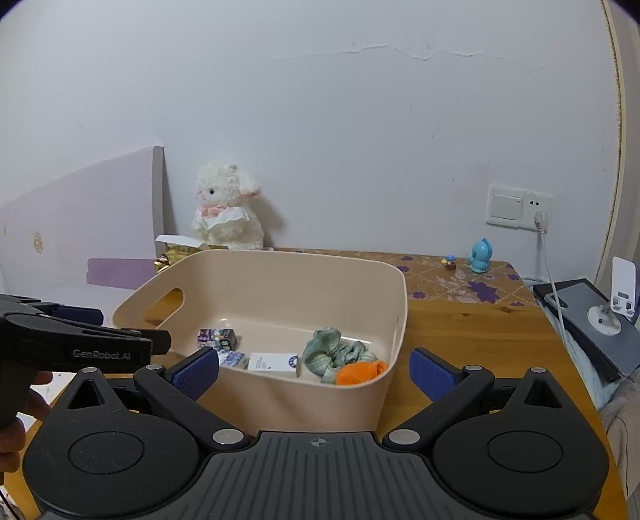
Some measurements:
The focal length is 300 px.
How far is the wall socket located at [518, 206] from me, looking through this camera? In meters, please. Maybe 0.545 meters.
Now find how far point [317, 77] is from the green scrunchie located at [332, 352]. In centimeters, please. Best guess: 53.5 centimeters.
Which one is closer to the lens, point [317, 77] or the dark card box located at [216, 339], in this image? The dark card box located at [216, 339], it seems.
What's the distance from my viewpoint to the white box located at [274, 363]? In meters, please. I'd say 0.347 meters.
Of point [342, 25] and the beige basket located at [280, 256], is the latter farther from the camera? no
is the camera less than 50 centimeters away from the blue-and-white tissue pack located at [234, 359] yes
